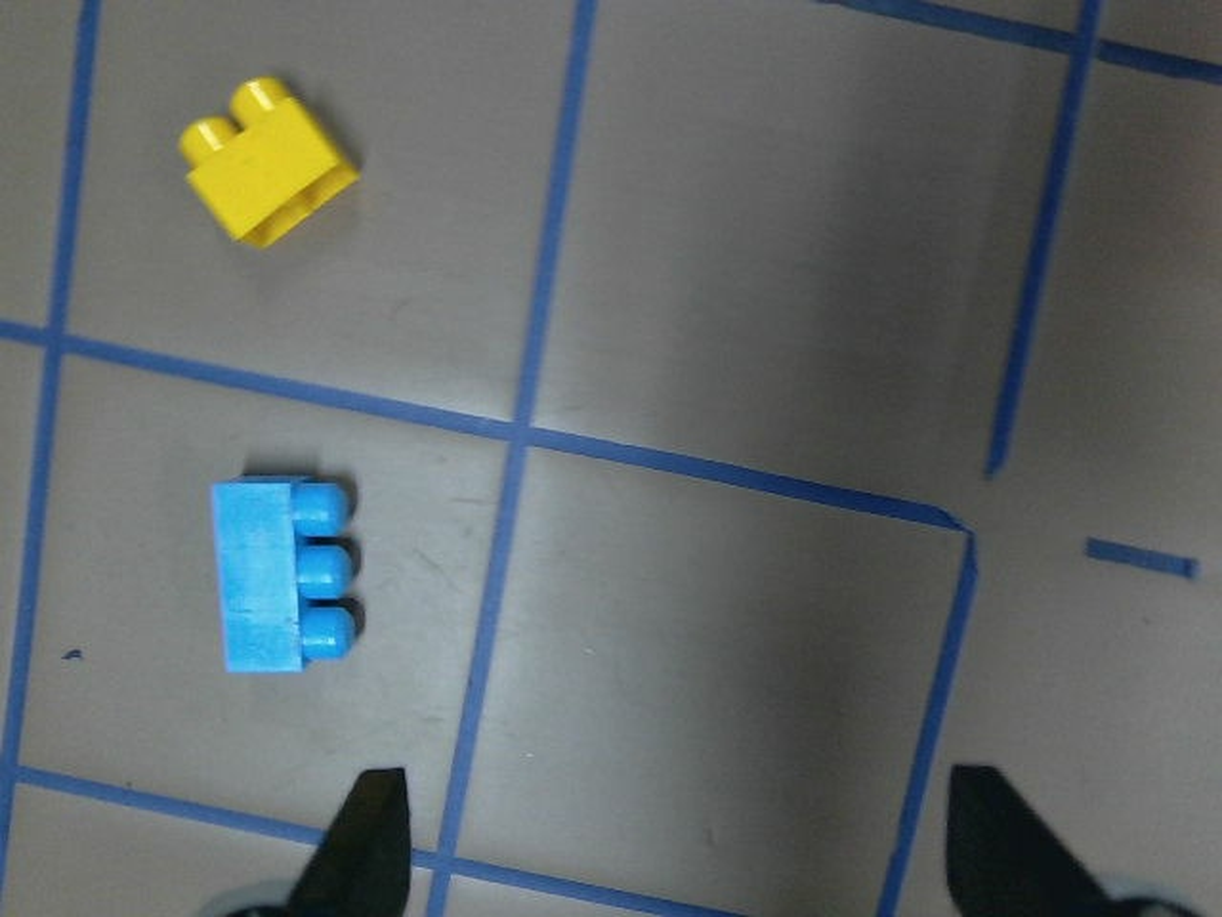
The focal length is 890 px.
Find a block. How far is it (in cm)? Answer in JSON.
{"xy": [281, 564], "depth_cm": 43.2}
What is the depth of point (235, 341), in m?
0.449
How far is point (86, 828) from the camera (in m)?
0.480
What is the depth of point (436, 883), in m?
0.483
